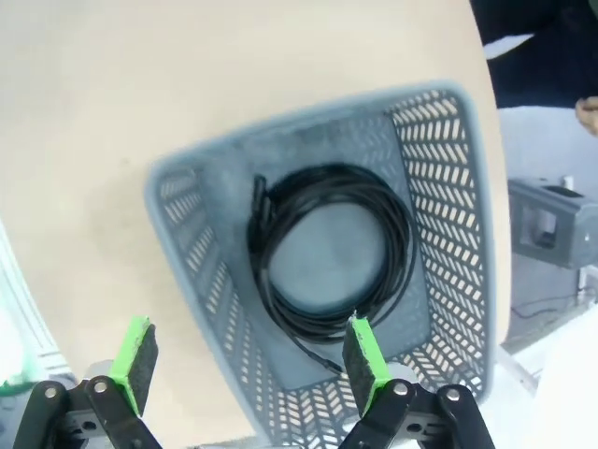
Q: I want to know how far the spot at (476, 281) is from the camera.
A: 10.3 inches
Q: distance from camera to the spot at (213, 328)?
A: 8.9 inches
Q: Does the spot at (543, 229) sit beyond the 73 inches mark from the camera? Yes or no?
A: no
